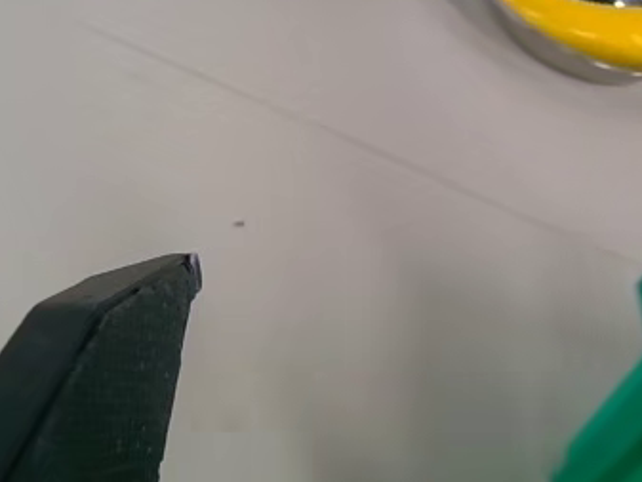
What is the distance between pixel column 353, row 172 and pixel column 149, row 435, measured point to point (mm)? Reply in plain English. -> The real-world distance between pixel column 353, row 172 and pixel column 149, row 435 is approximately 246 mm.
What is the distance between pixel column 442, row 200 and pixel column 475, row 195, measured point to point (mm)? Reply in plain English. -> The real-world distance between pixel column 442, row 200 and pixel column 475, row 195 is approximately 19 mm.
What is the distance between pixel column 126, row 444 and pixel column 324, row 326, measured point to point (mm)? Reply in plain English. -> The real-world distance between pixel column 126, row 444 and pixel column 324, row 326 is approximately 186 mm.
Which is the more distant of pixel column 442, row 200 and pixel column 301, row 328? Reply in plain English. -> Of pixel column 442, row 200 and pixel column 301, row 328, the more remote from the camera is pixel column 442, row 200.
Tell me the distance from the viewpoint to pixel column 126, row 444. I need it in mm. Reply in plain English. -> As far as I can tell, pixel column 126, row 444 is 82 mm from the camera.
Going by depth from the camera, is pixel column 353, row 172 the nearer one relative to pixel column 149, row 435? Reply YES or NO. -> NO
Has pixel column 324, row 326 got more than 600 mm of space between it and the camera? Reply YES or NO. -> NO
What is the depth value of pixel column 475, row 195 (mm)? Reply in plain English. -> Looking through the camera, pixel column 475, row 195 is about 339 mm away.
